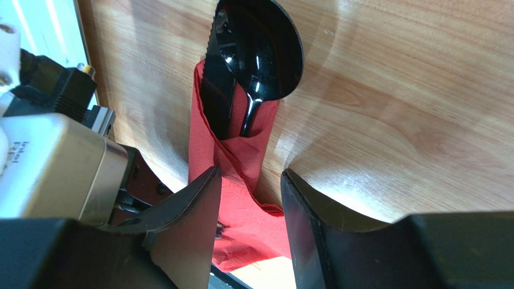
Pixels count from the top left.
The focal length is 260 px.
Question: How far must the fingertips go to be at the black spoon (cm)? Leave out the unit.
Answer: 7.8

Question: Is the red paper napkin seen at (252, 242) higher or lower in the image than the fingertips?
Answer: lower

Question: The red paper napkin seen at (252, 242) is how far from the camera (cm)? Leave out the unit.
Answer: 20.2

